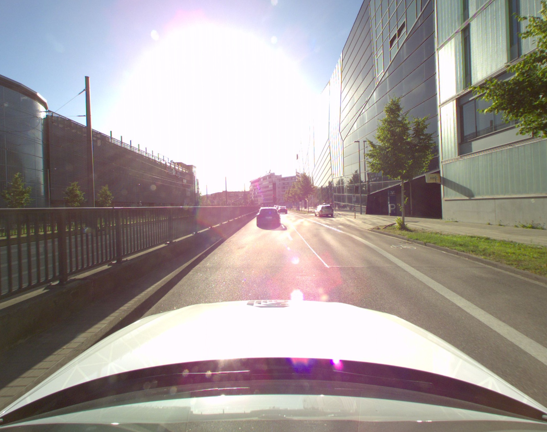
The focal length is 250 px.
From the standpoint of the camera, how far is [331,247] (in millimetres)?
9003

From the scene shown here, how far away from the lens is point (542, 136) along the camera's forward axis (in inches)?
216

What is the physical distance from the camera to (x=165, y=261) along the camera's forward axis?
243 inches

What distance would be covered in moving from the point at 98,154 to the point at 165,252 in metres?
79.6

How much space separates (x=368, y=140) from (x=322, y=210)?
59.3ft

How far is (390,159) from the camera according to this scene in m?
12.8

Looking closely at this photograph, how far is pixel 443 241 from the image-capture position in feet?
30.8

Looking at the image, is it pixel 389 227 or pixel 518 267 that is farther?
pixel 389 227

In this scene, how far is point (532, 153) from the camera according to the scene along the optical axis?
11146mm

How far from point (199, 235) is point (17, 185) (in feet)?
139

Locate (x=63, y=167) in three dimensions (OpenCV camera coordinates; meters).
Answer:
(-48.43, -11.05, 56.16)

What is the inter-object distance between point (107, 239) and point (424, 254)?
8.04 metres

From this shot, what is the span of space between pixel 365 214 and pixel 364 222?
921 cm

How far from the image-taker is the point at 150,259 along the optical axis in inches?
212

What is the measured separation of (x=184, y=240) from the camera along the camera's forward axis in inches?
297

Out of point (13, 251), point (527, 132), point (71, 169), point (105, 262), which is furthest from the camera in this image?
point (71, 169)

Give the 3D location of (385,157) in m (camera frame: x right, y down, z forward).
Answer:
(5.81, -3.02, 13.36)

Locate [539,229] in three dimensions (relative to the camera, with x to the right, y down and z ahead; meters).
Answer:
(10.62, 0.50, 10.61)

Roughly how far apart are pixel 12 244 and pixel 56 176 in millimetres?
70583

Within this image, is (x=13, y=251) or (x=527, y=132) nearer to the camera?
(x=13, y=251)

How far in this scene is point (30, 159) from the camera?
1809 inches

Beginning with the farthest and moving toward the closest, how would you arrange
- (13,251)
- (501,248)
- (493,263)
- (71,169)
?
(71,169)
(501,248)
(493,263)
(13,251)

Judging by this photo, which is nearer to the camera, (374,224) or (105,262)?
(105,262)
